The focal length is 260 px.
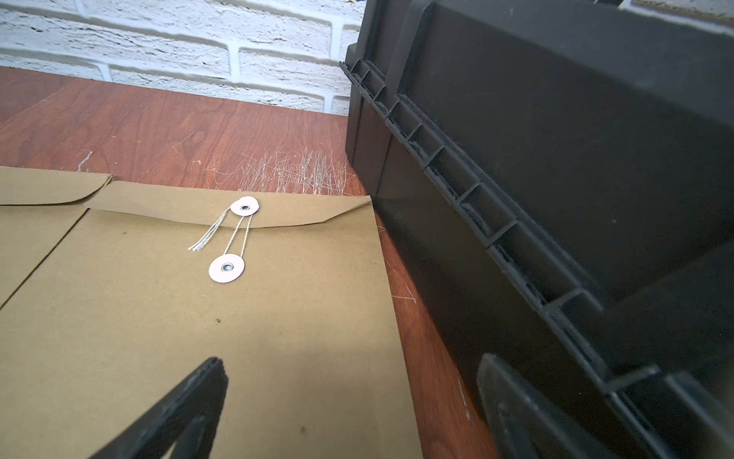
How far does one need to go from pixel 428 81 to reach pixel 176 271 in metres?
0.204

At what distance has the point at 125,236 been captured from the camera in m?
0.187

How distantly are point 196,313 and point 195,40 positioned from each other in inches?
13.23

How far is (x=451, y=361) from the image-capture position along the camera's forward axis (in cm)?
16.9

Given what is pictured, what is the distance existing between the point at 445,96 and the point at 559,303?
0.115 meters

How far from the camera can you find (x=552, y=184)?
0.100 meters

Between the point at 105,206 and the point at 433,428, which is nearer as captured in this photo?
the point at 433,428

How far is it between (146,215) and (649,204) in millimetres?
279

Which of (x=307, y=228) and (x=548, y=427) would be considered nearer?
(x=548, y=427)

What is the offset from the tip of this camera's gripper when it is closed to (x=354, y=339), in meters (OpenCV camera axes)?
(0.000, 0.017, 0.069)

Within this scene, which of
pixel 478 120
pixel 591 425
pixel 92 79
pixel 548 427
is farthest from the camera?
pixel 92 79

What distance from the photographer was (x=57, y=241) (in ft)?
0.575

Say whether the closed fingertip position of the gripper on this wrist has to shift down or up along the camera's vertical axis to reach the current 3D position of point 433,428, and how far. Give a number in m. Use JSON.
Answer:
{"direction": "down", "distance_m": 0.054}

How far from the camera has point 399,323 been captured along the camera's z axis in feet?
0.595

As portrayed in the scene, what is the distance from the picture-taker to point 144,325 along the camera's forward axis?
0.493ft

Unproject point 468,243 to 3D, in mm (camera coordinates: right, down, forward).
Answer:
(61, 9, 137)

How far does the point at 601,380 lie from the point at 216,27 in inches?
17.57

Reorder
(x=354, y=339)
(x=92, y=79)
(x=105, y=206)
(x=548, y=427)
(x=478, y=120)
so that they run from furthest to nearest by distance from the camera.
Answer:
(x=92, y=79) > (x=105, y=206) > (x=354, y=339) > (x=478, y=120) > (x=548, y=427)

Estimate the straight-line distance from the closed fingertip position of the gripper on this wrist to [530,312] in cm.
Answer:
7.6

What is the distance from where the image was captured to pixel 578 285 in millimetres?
91

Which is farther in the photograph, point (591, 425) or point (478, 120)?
point (478, 120)

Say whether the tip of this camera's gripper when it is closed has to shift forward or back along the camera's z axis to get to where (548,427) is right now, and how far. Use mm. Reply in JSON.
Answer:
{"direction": "back", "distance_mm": 35}

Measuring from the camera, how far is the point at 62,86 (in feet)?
1.039

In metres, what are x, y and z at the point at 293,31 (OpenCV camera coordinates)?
(-0.079, -0.236, 0.338)

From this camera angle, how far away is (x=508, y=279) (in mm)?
116

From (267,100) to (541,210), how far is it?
1.274 feet

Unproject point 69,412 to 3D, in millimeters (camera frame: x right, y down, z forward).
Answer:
(-133, 82, 120)
